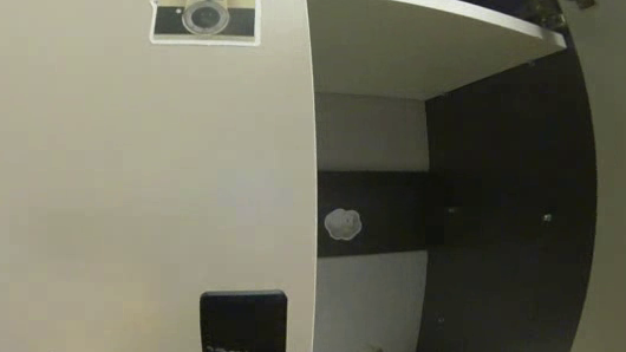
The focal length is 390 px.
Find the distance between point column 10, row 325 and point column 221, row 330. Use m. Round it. Approx. 0.11 meters
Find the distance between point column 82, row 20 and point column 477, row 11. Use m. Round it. Approx. 0.25 meters
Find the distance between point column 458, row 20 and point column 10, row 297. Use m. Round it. Approx. 0.33 meters
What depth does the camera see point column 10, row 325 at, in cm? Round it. Approx. 12 centimeters
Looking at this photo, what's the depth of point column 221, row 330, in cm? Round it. Approx. 11 centimeters
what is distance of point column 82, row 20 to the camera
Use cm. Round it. Approx. 13 centimeters
